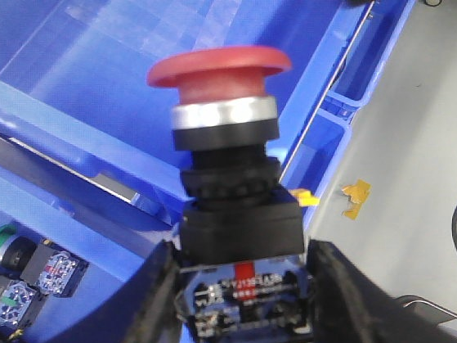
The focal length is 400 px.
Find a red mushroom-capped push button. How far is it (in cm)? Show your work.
Location: (230, 73)
Edge pixels: (147, 82), (290, 66)
Apparent size = √((290 - 147)² + (82 - 66)²) = 144 px
Actual size ≈ 3.7 cm
Depth = focal length × actual size / apparent size = 400 × 3.7 / 144 = 10.3 cm
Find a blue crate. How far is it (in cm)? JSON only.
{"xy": [66, 63], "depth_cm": 44.1}
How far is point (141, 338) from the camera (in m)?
0.068
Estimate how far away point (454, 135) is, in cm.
134.2
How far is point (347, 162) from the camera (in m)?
1.329
